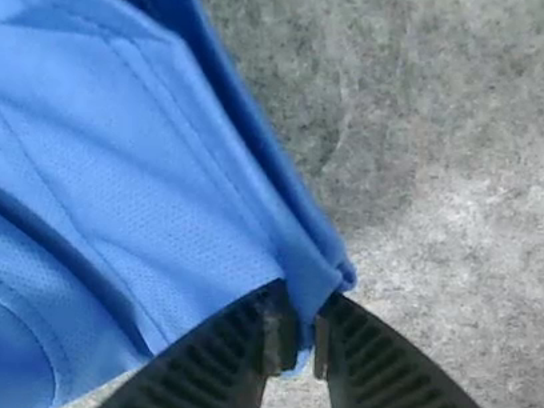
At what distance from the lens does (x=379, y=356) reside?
10.7 centimetres

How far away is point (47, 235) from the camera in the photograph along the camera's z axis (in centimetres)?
17.1

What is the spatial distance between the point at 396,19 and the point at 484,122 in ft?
0.115

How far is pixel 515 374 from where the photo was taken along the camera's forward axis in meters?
0.194

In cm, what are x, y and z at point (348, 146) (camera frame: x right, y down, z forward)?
(2.0, -1.6, 16.0)

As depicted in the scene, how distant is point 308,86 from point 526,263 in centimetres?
8.2

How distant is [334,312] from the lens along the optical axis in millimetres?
124

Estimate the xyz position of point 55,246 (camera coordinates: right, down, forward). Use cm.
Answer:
(-5.8, 1.1, 17.2)

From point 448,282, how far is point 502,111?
0.057 meters

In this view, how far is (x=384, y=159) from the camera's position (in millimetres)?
160

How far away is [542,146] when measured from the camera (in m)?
0.150

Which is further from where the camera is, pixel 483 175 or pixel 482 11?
pixel 483 175

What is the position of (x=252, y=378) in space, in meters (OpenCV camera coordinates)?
(-0.003, 0.031, 0.109)

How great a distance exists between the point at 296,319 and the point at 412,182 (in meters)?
0.056

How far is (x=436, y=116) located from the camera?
0.495ft

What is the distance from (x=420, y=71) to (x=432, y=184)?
3.3cm

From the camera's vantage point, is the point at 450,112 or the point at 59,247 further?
the point at 59,247

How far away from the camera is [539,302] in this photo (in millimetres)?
176

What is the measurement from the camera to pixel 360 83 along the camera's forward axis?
15.0 centimetres

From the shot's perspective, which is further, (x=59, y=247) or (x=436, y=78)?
(x=59, y=247)

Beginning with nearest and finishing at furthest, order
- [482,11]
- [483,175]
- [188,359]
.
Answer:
[188,359], [482,11], [483,175]

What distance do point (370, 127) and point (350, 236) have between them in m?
0.036

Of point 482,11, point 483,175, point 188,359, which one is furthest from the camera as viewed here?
point 483,175
